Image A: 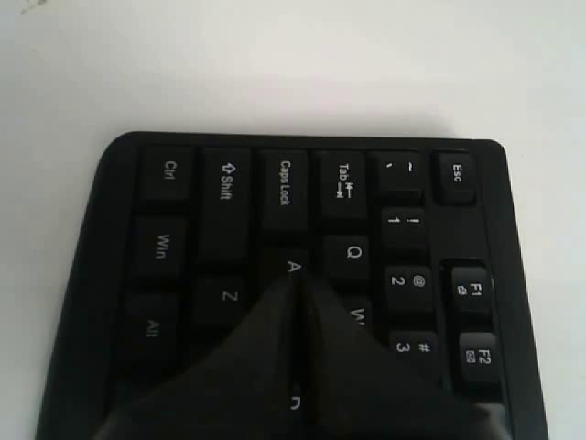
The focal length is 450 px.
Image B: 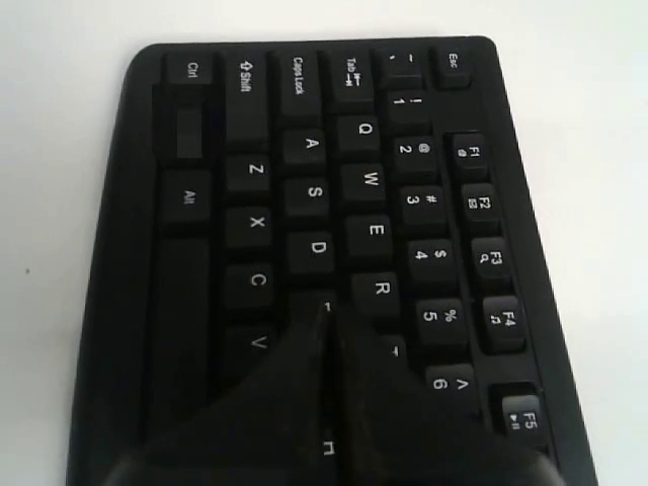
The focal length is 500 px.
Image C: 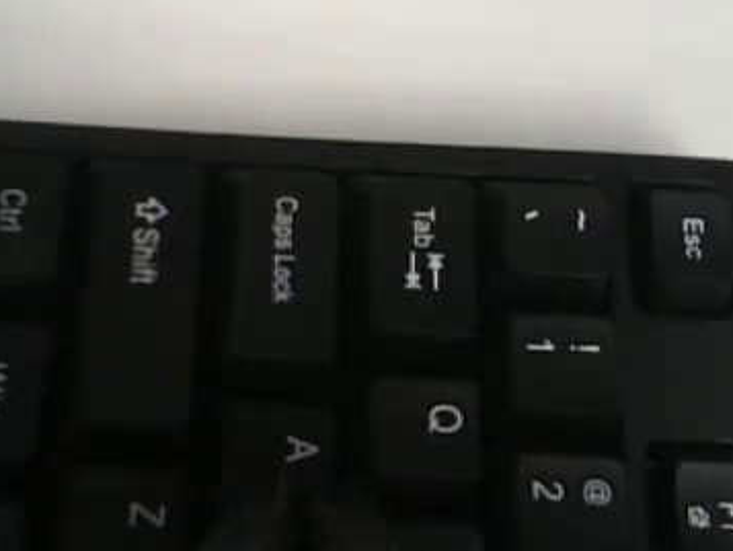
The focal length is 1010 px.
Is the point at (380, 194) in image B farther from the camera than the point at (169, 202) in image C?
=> yes
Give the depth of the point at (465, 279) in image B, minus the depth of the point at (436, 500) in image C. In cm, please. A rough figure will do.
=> 3 centimetres
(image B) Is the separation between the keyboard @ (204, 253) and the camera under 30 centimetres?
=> yes
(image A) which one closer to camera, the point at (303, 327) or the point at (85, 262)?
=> the point at (303, 327)
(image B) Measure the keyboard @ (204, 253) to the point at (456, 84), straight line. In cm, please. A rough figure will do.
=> about 11 centimetres
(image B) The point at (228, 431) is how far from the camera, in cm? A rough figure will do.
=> about 6 centimetres
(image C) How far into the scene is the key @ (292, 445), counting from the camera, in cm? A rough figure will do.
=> about 13 centimetres
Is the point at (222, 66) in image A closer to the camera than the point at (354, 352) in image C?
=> no
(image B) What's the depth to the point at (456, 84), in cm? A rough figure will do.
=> about 18 centimetres
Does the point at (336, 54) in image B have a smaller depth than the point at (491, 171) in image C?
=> no
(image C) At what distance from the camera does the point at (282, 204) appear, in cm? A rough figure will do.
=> about 14 centimetres
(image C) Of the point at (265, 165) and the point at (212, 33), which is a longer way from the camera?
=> the point at (212, 33)
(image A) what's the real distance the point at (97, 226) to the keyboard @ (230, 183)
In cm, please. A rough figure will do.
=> about 4 centimetres
